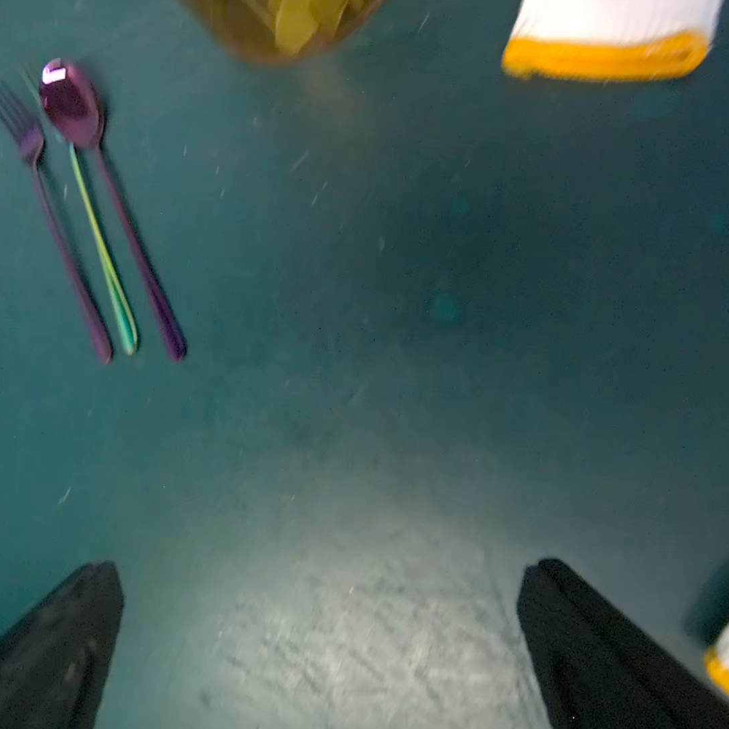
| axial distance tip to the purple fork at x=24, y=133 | 30.8cm |
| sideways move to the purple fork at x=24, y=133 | Left: 22.1cm |
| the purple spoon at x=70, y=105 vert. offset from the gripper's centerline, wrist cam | Up: 8.7cm |
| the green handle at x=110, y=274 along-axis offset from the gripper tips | 21.8cm |
